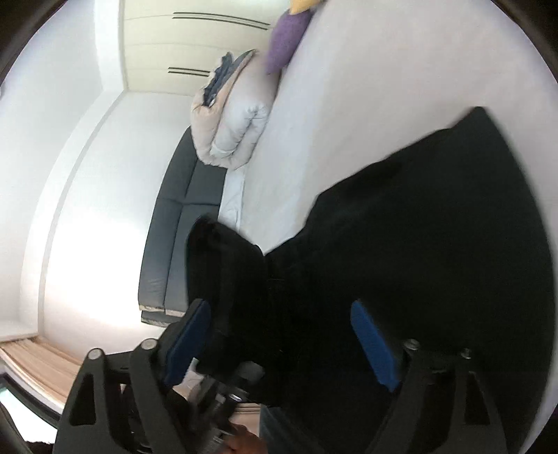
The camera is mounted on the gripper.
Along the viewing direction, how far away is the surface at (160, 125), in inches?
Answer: About 67.2 inches from the camera.
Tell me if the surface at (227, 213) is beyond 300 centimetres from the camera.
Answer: No
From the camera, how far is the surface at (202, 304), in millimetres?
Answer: It's about 101 millimetres away.
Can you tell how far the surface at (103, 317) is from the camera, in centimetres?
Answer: 111.0 centimetres, roughly.
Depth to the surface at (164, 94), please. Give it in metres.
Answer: It's roughly 1.818 metres from the lens.
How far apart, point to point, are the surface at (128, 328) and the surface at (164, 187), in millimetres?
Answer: It's about 1122 millimetres.
